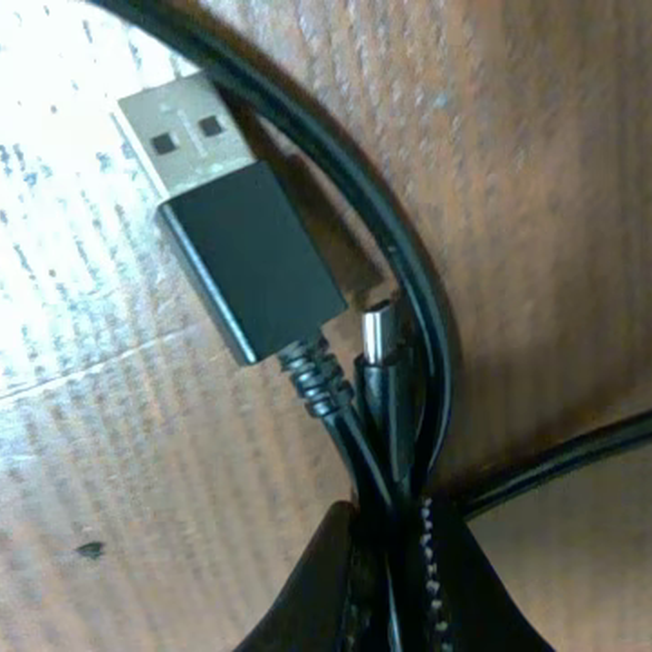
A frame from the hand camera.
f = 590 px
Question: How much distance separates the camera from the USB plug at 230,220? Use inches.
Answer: The USB plug at 230,220 is at a depth of 2.8 inches.

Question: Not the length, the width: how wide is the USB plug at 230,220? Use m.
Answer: From the image, the width of the USB plug at 230,220 is estimated at 0.014 meters.

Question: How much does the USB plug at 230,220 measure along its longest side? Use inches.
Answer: The estimated length of the USB plug at 230,220 is 1.3 inches.

